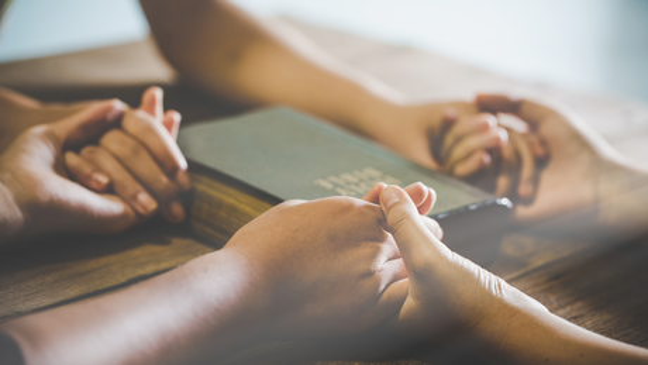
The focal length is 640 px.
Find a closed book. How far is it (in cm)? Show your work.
Position in the image: (317, 172)
Edges: (182, 150), (509, 212)
Size in the image = sqrt((509 - 182)^2 + (212 - 150)^2) = 333 px
Real size: about 20.0 cm
Depth = focal length * real size / size in the image = 640 * 20.0 / 333 = 38.4 cm
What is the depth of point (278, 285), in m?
0.287
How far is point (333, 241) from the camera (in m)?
0.299
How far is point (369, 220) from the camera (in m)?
0.301
